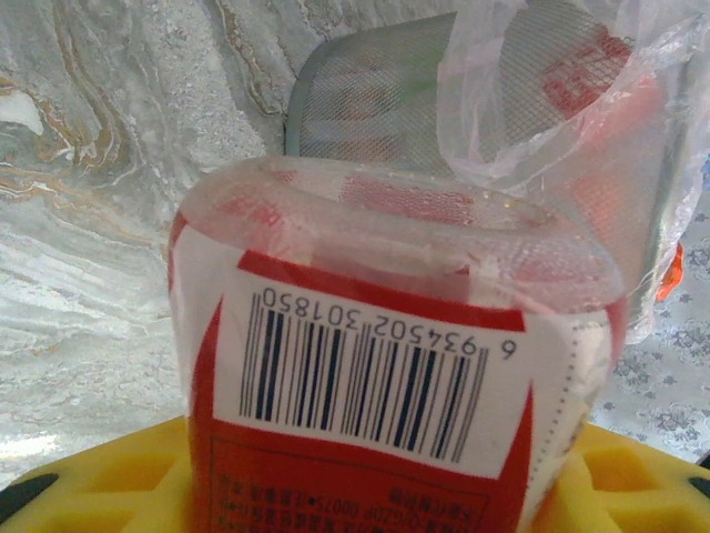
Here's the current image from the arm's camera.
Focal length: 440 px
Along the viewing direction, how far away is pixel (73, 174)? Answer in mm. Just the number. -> 239
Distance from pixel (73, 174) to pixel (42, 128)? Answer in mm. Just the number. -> 27
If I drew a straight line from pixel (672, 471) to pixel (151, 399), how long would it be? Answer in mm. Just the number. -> 316
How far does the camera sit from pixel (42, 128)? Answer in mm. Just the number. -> 223
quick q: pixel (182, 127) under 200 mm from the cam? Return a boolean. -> false
